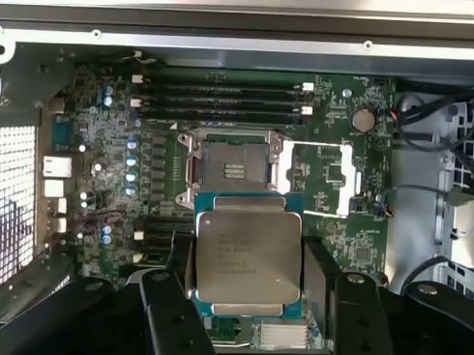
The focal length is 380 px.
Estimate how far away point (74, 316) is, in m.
0.09
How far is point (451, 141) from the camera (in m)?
0.36
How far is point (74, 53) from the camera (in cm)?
28.5
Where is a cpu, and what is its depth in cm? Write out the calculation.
Location: (250, 257)
Edges: (245, 315), (246, 195)
Span in the image = sqrt((246 - 245)^2 + (315 - 195)^2) = 120 px
Physical span ≈ 4.9 cm
Distance from the camera = focal length * physical span / span in the image = 380 * 4.9 / 120 = 15.5 cm
